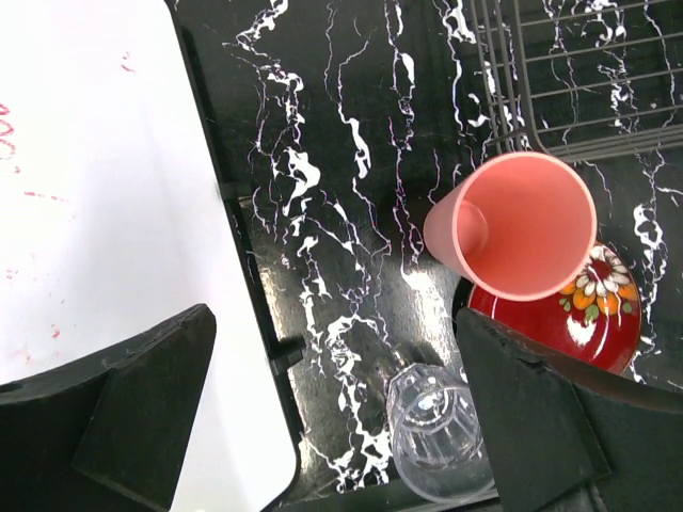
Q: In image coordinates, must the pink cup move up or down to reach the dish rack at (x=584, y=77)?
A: up
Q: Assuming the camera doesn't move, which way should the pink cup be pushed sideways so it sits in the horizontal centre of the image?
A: left
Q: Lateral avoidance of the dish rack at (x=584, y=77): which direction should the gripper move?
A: left
